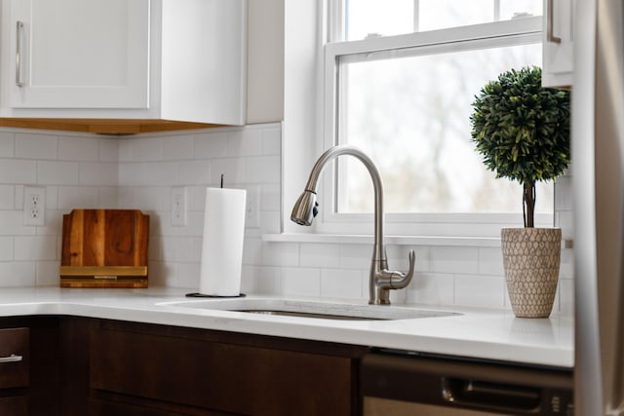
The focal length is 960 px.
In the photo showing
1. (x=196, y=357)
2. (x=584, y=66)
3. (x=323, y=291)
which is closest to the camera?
(x=584, y=66)

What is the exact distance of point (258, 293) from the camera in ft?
9.69

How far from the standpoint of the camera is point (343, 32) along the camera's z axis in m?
3.07

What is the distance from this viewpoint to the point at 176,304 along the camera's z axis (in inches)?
103

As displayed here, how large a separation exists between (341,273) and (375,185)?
1.12 ft

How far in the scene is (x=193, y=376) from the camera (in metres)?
2.23

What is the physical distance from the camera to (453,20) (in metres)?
2.78

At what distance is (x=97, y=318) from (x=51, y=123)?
3.27 feet

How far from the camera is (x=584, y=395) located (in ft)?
3.54

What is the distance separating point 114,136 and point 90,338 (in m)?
1.12

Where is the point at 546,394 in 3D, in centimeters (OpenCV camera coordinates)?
(40, 32, 163)

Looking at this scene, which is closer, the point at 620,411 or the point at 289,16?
the point at 620,411

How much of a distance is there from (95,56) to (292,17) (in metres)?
0.62

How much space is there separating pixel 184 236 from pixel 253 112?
1.63ft

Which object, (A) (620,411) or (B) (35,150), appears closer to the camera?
(A) (620,411)

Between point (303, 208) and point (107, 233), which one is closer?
point (303, 208)

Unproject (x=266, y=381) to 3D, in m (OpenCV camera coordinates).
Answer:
(-0.10, 0.37, 2.07)

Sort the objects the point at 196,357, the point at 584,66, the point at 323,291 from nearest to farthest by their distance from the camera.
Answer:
the point at 584,66, the point at 196,357, the point at 323,291

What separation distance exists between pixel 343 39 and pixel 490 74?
22.5 inches

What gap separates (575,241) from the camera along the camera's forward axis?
1.07m

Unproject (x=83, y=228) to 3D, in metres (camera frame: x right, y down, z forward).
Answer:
(-0.76, 0.07, 3.22)

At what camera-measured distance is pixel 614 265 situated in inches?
40.8

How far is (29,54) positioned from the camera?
292 centimetres
